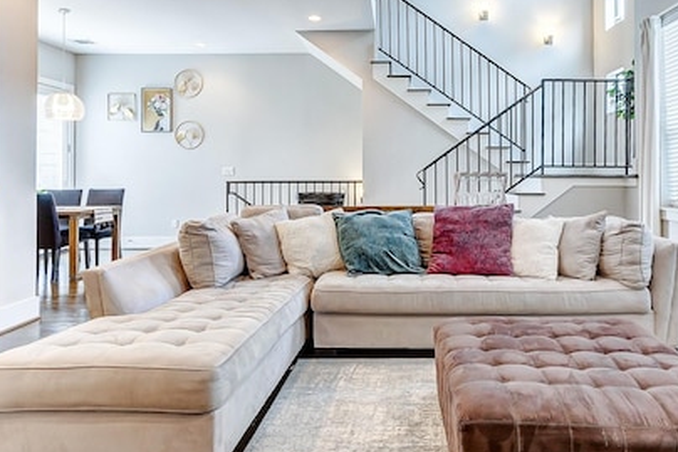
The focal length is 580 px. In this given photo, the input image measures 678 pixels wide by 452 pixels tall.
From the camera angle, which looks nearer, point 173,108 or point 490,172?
point 490,172

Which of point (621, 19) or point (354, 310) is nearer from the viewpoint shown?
point (354, 310)

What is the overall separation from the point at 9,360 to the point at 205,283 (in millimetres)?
1262

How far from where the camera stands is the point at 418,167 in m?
7.14

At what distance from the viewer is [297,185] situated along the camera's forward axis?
9018mm

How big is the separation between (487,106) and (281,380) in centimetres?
584

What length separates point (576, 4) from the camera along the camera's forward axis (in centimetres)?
767

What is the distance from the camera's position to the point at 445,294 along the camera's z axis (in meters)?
3.29

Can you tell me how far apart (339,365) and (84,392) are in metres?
1.55

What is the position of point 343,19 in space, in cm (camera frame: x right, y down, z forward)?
(6, -241, 663)

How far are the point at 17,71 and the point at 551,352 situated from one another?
4.23 meters

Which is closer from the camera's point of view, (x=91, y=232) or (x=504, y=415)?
(x=504, y=415)

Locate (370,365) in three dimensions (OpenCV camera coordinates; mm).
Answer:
(187, 774, 3292)

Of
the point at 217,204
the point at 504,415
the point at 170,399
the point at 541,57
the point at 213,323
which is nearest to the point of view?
the point at 504,415

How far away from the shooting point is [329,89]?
350 inches

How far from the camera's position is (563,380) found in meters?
1.87

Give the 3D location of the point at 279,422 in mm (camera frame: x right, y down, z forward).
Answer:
(-238, 828, 2570)

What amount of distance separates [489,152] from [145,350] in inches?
208

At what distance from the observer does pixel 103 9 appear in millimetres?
6712

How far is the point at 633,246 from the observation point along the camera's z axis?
124 inches

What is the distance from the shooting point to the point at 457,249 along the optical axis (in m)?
3.59

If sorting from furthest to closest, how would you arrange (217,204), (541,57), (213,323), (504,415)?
(217,204) → (541,57) → (213,323) → (504,415)

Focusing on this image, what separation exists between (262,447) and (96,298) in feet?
3.35
